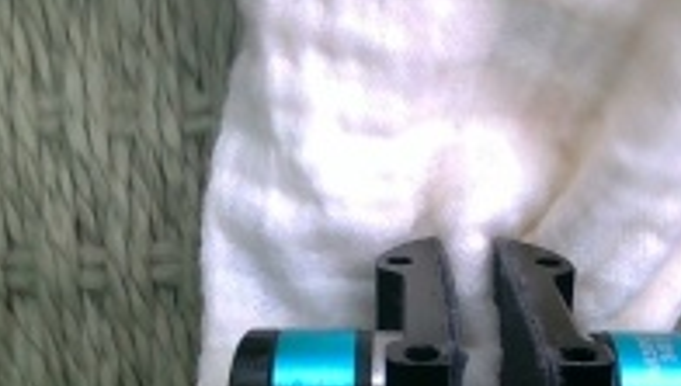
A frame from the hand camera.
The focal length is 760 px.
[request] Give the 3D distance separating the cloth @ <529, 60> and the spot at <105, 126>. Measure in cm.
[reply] 6.7 centimeters.
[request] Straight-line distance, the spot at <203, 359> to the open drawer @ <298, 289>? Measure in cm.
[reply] I can't find the open drawer in this picture.
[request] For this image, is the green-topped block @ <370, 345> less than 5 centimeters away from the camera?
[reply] This photo doesn't show any green-topped block.
